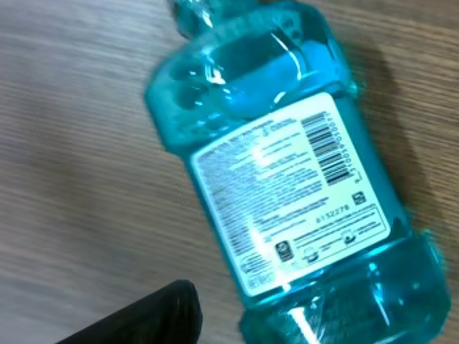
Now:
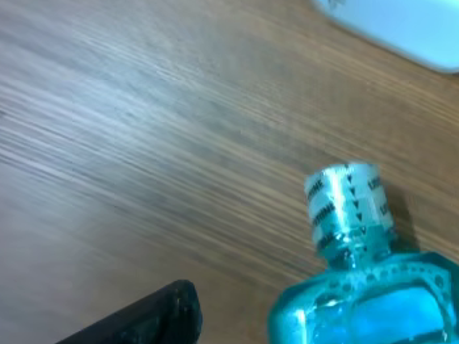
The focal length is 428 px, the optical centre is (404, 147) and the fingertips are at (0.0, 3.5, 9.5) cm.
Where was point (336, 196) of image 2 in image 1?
out of view
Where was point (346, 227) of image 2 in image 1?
out of view
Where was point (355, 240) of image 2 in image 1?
[199, 3]
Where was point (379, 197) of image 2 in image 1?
out of view
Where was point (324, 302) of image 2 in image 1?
[184, 71]
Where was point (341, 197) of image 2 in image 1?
out of view
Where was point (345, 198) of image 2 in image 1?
out of view
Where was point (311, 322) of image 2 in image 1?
[171, 86]
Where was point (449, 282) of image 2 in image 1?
[299, 22]
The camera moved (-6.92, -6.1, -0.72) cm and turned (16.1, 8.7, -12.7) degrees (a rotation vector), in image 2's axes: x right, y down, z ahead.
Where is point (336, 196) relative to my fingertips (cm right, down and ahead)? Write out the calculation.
Same point in image 1: out of view, so can't triangulate
Estimated depth: about 16.1 cm
Right of the camera = (x - centre x) * depth / focal length = (336 - 404) * 16.1 / 428 = -2.6 cm
Down from the camera = (y - centre y) * depth / focal length = (196 - 147) * 16.1 / 428 = 1.8 cm
From the fingertips = (right, down, depth) - fingertips = (-2.6, 1.8, 16.1) - (0.0, 3.5, 9.5) = (-2.6, -1.7, 6.6) cm
Would closing now pinch that exact spot? no
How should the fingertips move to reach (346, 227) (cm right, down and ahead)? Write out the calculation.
Same point in image 1: out of view, so can't triangulate
Estimated depth: about 15.8 cm
Right of the camera = (x - centre x) * depth / focal length = (346 - 404) * 15.8 / 428 = -2.1 cm
Down from the camera = (y - centre y) * depth / focal length = (227 - 147) * 15.8 / 428 = 3.0 cm
From the fingertips = (right, down, depth) - fingertips = (-2.1, 3.0, 15.8) - (0.0, 3.5, 9.5) = (-2.1, -0.5, 6.3) cm
Would closing now pinch that exact spot? no
